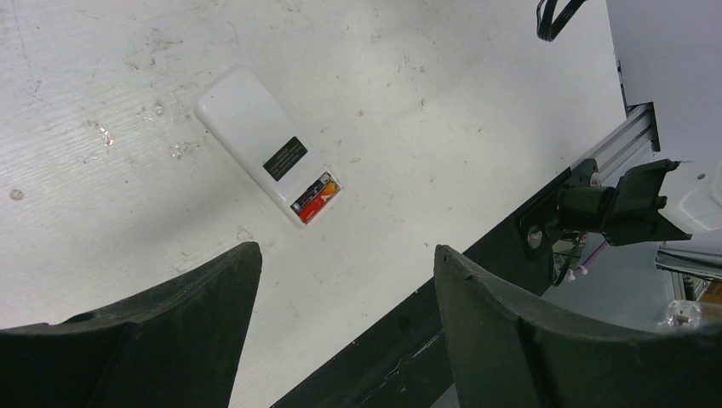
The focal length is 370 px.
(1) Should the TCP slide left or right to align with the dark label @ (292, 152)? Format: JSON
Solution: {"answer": "left"}
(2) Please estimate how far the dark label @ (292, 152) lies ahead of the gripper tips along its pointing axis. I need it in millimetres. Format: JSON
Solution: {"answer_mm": 141}
